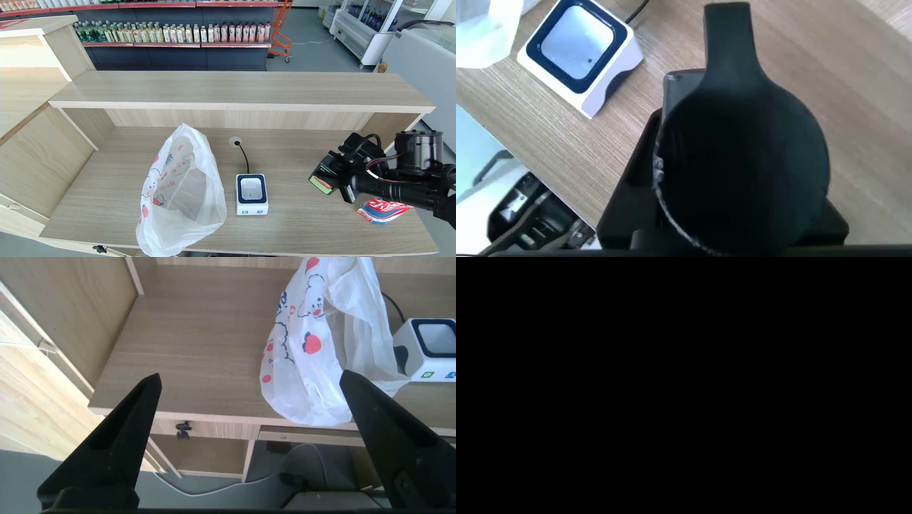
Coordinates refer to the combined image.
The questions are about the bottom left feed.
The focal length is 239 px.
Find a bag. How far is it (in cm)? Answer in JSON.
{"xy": [321, 350], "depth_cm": 32.1}
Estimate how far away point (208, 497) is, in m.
1.00
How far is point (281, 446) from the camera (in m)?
1.11
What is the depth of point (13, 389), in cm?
49.2
